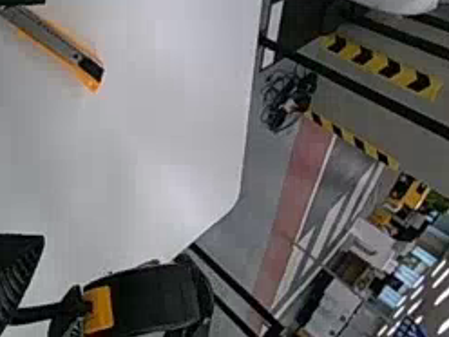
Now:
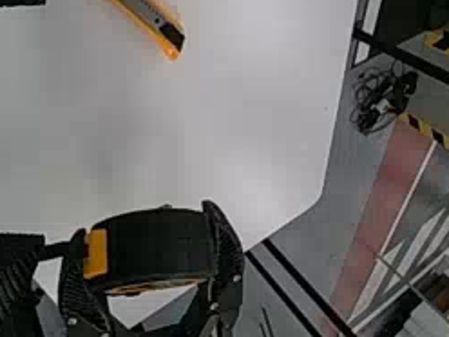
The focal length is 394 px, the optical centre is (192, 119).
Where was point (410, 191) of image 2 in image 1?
[317, 181]
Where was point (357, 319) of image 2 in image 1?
[279, 305]
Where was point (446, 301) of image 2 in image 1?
[352, 275]
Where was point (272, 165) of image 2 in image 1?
[193, 177]
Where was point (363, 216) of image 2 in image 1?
[278, 208]
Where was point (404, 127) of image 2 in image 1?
[309, 124]
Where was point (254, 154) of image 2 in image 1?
[175, 169]
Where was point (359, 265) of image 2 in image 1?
[278, 254]
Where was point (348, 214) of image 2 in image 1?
[265, 208]
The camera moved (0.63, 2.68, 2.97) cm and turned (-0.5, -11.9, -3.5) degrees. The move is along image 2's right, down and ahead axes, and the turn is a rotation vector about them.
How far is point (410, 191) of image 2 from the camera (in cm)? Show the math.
Same point in image 1: (317, 181)
Lens distortion: small
With the camera's turn undone = (317, 181) rotated by (0.5, 11.9, 3.5) degrees = (410, 194)
Parallax in y = 194 − 191 = 3 px, too small to triangulate
Depth by eye ≈ 412.8 cm
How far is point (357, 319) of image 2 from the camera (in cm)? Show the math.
Same point in image 1: (279, 305)
Lens distortion: small
With the camera's turn undone = (279, 305) rotated by (0.5, 11.9, 3.5) degrees = (357, 321)
Parallax in y = 321 − 319 = 2 px, too small to triangulate
Depth by eye ≈ 634.8 cm
